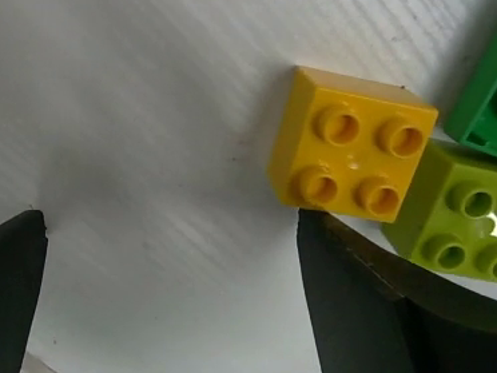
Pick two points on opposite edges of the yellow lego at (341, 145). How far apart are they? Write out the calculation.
Real size ≈ 3.4 cm
Opposite edges: (280, 128), (415, 166)
Size in pixels = √((415 − 280)² + (166 − 128)²) = 140 px
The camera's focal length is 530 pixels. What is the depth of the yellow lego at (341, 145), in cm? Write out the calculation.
Distance = focal length × real size ÷ size in pixels = 530 × 3.4 ÷ 140 = 12.9 cm
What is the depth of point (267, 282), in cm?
16.4
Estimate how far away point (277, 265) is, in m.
0.161
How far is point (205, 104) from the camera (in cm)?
14.0
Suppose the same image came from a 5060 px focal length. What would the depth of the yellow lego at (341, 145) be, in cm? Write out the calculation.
Distance = focal length × real size ÷ size in pixels = 5060 × 3.4 ÷ 140 = 122.9 cm
